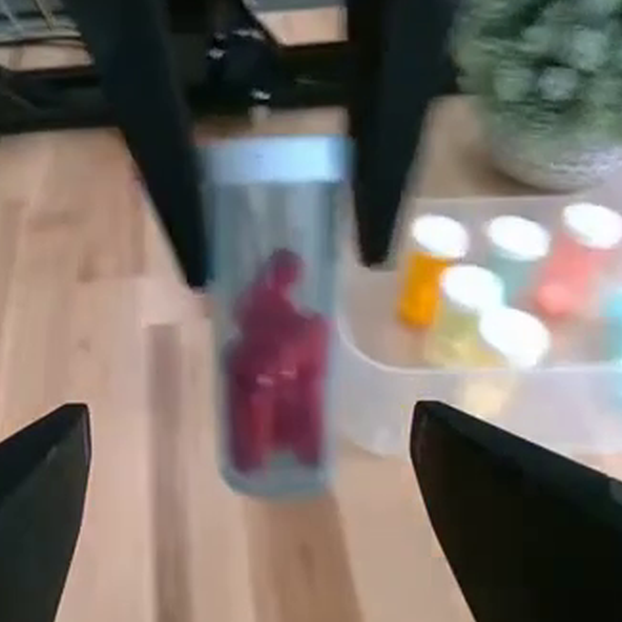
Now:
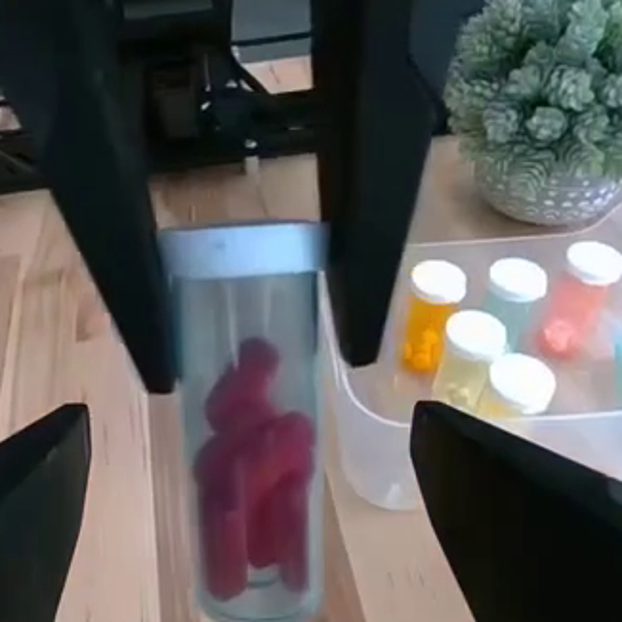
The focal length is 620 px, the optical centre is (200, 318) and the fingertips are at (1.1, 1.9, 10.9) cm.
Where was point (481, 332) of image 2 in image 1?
[478, 288]
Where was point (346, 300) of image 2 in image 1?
[365, 215]
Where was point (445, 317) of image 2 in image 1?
[443, 272]
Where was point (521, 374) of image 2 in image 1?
[515, 329]
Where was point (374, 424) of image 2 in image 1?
[370, 369]
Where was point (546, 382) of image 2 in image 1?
[539, 338]
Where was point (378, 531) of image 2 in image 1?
[366, 474]
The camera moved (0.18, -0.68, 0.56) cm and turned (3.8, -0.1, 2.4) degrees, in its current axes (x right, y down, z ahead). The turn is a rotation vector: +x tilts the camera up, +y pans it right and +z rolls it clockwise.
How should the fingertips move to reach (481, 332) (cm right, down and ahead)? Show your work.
In image 1: (478, 288)
Lens distortion: small
With the camera's turn undone = (478, 288) rotated by (-3.8, 0.1, -2.4) degrees = (478, 317)
Disparity in y = 317 - 332 = -15 px
Pixels from centre = 317 - 318 = -1 px
Depth = (focal length * move down - pixels from centre * move ahead) / disparity = (620 * (-0.68) - (-1) * 0.56) / (-15) = (-421.6 - (-0.56)) / (-15) = -421.04 / (-15) = 28.1 cm
Right of the camera = (x - centre x) * depth / focal length = (481 - 200) * 28.1 / 620 = 12.7 cm
Down from the camera = (y - centre y) * depth / focal length = (332 - 318) * 28.1 / 620 = 0.6 cm
From the fingertips = (right, down, depth) - fingertips = (12.7, 0.6, 28.1) - (1.1, 1.9, 10.9) = (11.6, -1.3, 17.2) cm
Between the fingers? no
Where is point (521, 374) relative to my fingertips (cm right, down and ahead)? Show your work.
In image 1: (515, 329)
Lens distortion: small
With the camera's turn undone = (515, 329) rotated by (-3.8, 0.1, -2.4) degrees = (518, 357)
Disparity in y = 357 - 374 = -17 px
Pixels from centre = 357 - 318 = 39 px
Depth = (focal length * move down - pixels from centre * move ahead) / disparity = (620 * (-0.68) - 39 * 0.56) / (-17) = (-421.6 - 21.84) / (-17) = -443.44 / (-17) = 26.1 cm
Right of the camera = (x - centre x) * depth / focal length = (521 - 200) * 26.1 / 620 = 13.5 cm
Down from the camera = (y - centre y) * depth / focal length = (374 - 318) * 26.1 / 620 = 2.4 cm
From the fingertips = (right, down, depth) - fingertips = (13.5, 2.4, 26.1) - (1.1, 1.9, 10.9) = (12.4, 0.5, 15.2) cm
Between the fingers? no
